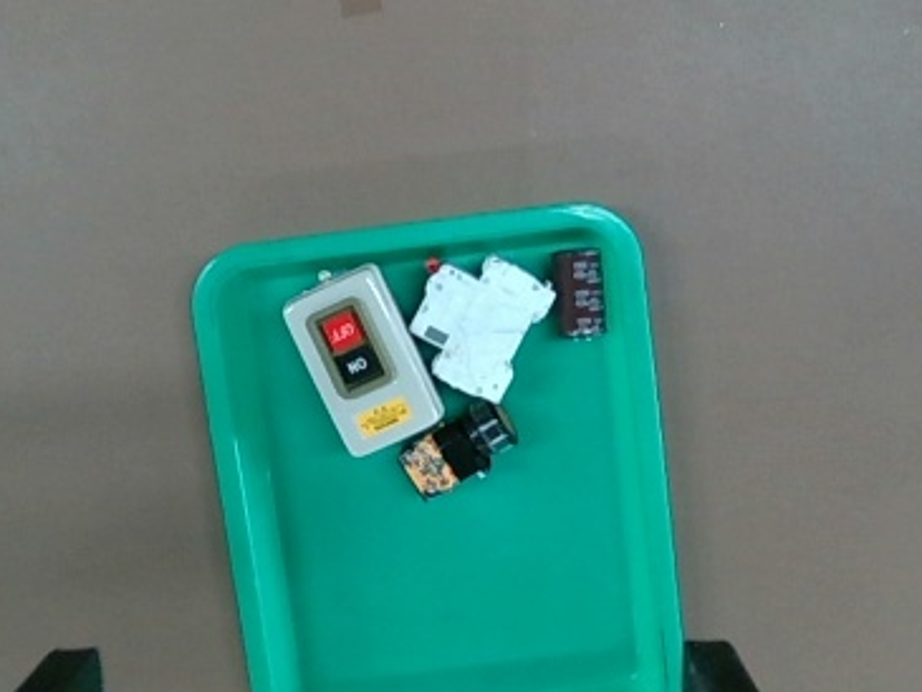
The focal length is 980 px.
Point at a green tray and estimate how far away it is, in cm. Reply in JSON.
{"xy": [498, 617], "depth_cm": 61.5}
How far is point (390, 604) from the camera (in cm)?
61.5
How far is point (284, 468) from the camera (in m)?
0.604
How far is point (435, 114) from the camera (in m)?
0.579
